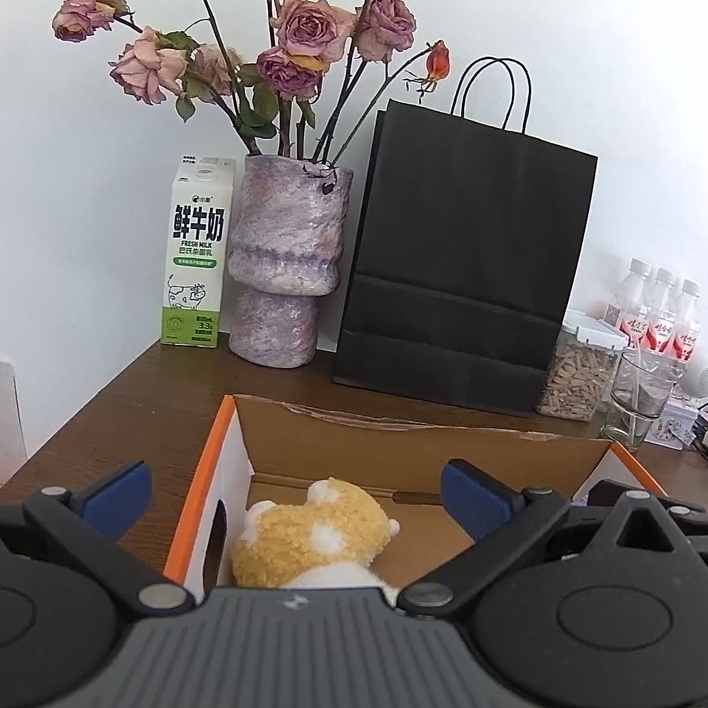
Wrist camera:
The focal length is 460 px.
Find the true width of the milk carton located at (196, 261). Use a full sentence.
The real width of the milk carton located at (196, 261) is roughly 2.8 in.

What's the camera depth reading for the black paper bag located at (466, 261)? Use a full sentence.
The black paper bag located at (466, 261) is at a depth of 18.6 in.

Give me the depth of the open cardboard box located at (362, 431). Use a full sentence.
The distance between the lens and the open cardboard box located at (362, 431) is 12.7 in.

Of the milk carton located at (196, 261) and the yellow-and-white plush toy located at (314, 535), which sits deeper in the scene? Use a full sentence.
Of the two, the milk carton located at (196, 261) and the yellow-and-white plush toy located at (314, 535), the farther is the milk carton.

